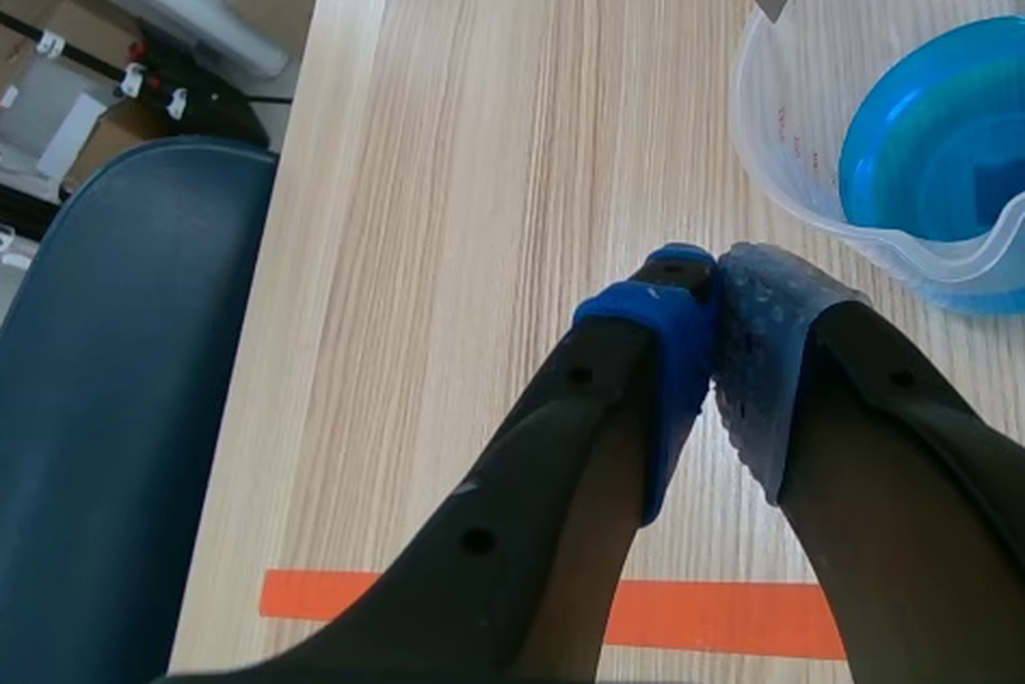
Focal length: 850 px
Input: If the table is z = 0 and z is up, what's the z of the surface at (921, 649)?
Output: Relative to the table, the height of the surface at (921, 649) is 0.153 m.
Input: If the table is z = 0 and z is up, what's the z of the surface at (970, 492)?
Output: The surface at (970, 492) is 0.163 m above the table.
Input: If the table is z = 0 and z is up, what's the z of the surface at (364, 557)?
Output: Measured up from the table, the surface at (364, 557) is at 0.000 m.
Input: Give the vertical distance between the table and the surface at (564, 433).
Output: Relative to the table, the height of the surface at (564, 433) is 0.177 m.
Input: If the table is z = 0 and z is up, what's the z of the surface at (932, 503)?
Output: Measured up from the table, the surface at (932, 503) is at 0.159 m.
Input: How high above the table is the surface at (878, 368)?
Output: Measured up from the table, the surface at (878, 368) is at 0.152 m.
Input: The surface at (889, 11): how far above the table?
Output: Relative to the table, the height of the surface at (889, 11) is 0.054 m.
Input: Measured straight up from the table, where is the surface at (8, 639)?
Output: The surface at (8, 639) is 0.034 m above the table.
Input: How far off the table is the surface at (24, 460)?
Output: Measured up from the table, the surface at (24, 460) is at 0.048 m.
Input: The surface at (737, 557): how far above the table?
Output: Relative to the table, the height of the surface at (737, 557) is 0.000 m.
